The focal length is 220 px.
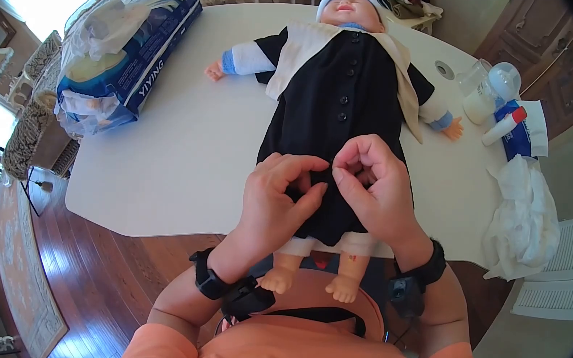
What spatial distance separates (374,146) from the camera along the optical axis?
0.182m

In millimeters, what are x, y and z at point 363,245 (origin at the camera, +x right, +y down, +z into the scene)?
(90, 76, 241)

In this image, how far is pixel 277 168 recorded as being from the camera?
196 millimetres

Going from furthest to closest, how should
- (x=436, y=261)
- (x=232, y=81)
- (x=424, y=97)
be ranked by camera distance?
1. (x=232, y=81)
2. (x=424, y=97)
3. (x=436, y=261)

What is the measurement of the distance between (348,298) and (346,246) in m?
0.063

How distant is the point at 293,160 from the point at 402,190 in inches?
3.99

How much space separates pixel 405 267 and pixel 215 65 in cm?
40.7

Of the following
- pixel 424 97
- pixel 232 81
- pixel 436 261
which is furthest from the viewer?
pixel 232 81

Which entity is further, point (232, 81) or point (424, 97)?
point (232, 81)

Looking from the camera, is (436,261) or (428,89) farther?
(428,89)

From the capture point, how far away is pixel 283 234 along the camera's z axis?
8.03 inches

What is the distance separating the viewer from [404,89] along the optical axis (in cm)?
28.4

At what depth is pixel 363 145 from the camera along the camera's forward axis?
18.9cm

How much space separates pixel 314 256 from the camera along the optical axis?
0.495 metres

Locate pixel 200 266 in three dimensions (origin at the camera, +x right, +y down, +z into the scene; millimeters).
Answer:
(-95, 97, 221)

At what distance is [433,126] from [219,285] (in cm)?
39.7

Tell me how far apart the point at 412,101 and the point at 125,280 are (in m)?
1.441

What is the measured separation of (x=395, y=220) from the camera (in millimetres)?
178

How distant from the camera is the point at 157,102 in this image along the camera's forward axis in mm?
341

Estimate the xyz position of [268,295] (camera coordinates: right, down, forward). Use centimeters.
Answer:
(-1.9, 13.4, 22.9)

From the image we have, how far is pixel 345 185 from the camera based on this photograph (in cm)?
19.9

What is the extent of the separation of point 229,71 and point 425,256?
0.382m

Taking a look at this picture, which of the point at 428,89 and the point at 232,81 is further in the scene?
the point at 232,81
